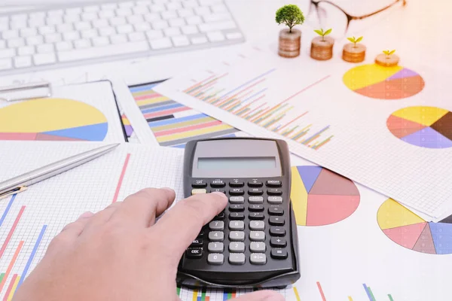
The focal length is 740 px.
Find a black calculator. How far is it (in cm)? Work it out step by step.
Location: (245, 216)
Endpoints: (239, 138), (245, 287)
Apparent size = sqrt((245 - 239)^2 + (287 - 138)^2) = 149 px
Actual size: about 10.6 cm
Distance = focal length * actual size / apparent size = 740 * 10.6 / 149 = 52.6 cm
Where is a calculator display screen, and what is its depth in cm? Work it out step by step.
Location: (237, 163)
Endpoints: (198, 163), (276, 162)
Apparent size = sqrt((276 - 198)^2 + (163 - 162)^2) = 78 px
Actual size: about 6.0 cm
Distance = focal length * actual size / apparent size = 740 * 6.0 / 78 = 56.9 cm
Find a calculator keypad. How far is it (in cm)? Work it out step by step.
Location: (243, 223)
Endpoints: (193, 260), (282, 186)
Apparent size = sqrt((282 - 193)^2 + (260 - 186)^2) = 116 px
Actual size: about 8.1 cm
Distance = focal length * actual size / apparent size = 740 * 8.1 / 116 = 51.7 cm
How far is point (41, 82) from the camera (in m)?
0.708
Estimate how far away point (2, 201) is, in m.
0.567
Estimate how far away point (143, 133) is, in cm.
64.2
